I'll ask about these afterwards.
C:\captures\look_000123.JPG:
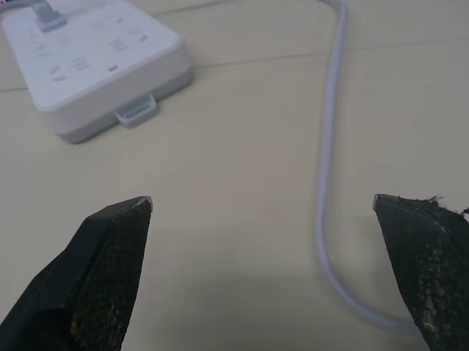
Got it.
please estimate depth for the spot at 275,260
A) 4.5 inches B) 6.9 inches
A) 4.5 inches
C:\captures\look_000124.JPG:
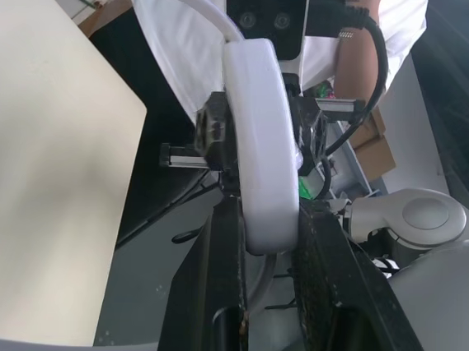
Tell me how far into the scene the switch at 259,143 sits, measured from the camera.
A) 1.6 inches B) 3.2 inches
B) 3.2 inches
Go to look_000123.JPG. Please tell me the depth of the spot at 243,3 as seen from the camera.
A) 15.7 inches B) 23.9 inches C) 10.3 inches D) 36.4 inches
C) 10.3 inches
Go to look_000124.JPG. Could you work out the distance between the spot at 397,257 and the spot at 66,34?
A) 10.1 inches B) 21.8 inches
B) 21.8 inches
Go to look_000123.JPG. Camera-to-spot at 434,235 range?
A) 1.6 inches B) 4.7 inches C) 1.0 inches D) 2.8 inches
D) 2.8 inches
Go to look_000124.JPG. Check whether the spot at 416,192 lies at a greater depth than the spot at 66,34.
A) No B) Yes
A) No
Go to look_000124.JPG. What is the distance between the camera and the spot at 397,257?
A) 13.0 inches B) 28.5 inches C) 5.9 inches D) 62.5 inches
A) 13.0 inches
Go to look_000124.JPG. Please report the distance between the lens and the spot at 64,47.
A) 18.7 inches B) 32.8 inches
A) 18.7 inches
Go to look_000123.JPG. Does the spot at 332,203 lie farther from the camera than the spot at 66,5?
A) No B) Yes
A) No
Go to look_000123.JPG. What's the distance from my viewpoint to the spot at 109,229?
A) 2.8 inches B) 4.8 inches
A) 2.8 inches
